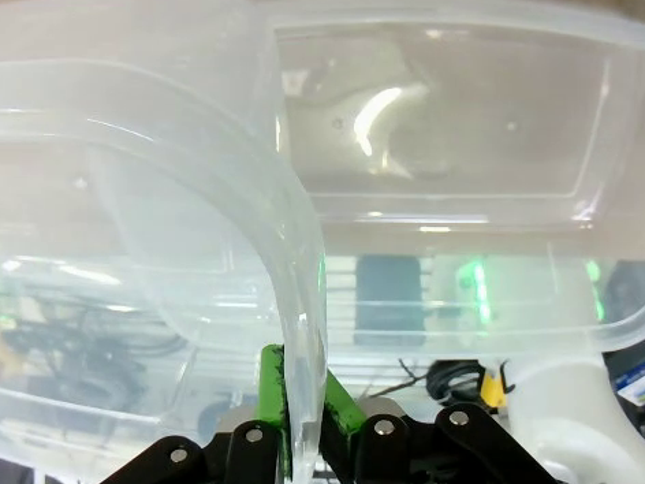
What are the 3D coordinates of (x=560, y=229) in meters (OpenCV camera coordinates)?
(0.181, -0.011, 0.348)

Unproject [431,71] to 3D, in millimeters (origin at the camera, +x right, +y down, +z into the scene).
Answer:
(64, -98, 273)

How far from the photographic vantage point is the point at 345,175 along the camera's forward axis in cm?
32.9

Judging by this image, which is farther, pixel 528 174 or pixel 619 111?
pixel 528 174

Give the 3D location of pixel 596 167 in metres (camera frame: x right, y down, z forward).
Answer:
(0.191, -0.053, 0.308)

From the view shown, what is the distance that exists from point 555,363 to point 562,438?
7.2 cm

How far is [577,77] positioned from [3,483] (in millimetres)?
3387

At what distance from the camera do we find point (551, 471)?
0.384m

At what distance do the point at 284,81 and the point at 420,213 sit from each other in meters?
0.134

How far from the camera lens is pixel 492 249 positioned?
0.367 metres

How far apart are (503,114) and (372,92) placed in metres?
0.083

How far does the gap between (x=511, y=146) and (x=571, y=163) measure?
48 millimetres

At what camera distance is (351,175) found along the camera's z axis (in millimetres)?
329

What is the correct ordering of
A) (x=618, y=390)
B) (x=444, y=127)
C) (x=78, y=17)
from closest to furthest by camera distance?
(x=78, y=17) → (x=444, y=127) → (x=618, y=390)

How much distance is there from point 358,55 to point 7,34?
0.733 feet

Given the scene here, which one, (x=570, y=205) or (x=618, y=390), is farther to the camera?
(x=618, y=390)

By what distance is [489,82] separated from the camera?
274 mm

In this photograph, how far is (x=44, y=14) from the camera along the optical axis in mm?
247

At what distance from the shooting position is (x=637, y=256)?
1.185ft

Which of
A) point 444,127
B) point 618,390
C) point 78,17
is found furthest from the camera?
point 618,390

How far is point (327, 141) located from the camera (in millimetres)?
311

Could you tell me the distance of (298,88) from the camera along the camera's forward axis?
11.23 inches

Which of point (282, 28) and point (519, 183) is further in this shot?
point (519, 183)
